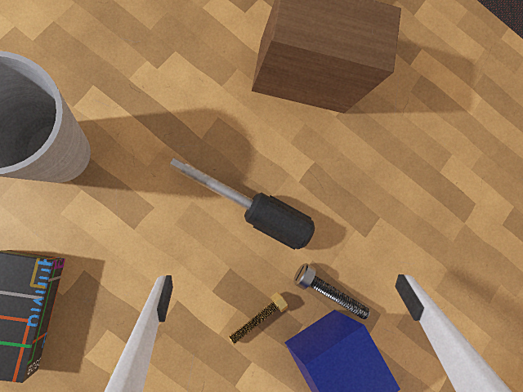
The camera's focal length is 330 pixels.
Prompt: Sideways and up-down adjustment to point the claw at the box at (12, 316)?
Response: The offset is 16.1 cm to the left and 8.6 cm down.

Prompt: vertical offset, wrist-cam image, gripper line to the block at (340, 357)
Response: Estimate: 11.1 cm down.

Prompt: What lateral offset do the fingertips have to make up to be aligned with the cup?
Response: 16.8 cm to the left, more or less.

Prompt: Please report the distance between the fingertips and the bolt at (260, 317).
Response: I'd put it at 14.3 cm.

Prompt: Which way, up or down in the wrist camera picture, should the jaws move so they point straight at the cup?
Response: The answer is up.

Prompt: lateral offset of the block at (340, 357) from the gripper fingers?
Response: 4.8 cm to the right.

